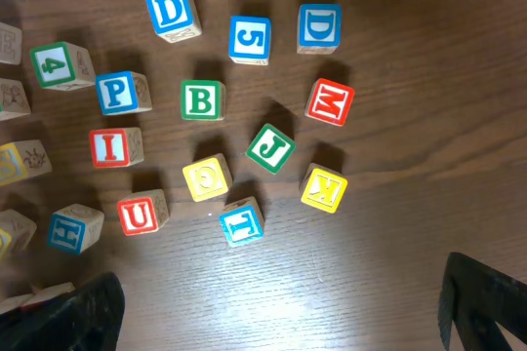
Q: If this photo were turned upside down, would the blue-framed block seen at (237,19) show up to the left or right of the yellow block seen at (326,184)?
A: Right.
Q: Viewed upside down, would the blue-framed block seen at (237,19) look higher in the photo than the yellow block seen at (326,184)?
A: No.
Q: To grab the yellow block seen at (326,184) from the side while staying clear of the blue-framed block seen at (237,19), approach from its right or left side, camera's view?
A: Right.
